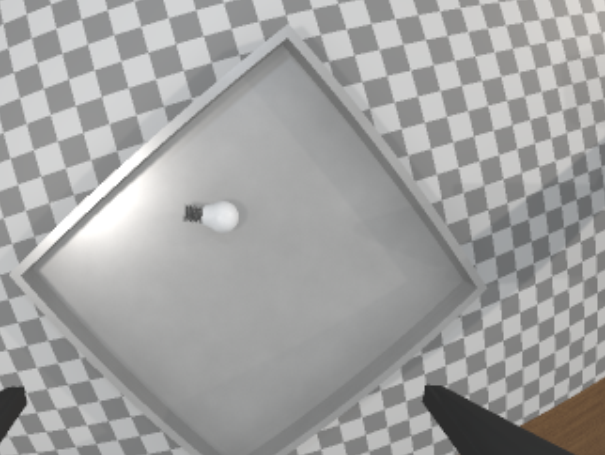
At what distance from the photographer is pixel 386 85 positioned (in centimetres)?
36.8

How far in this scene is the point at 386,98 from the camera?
0.369 metres

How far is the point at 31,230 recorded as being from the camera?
1.095 feet

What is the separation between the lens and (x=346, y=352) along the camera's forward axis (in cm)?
39.8

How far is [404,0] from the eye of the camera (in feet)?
1.176

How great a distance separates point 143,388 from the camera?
36.6 centimetres

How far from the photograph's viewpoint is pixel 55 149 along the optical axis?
12.88 inches
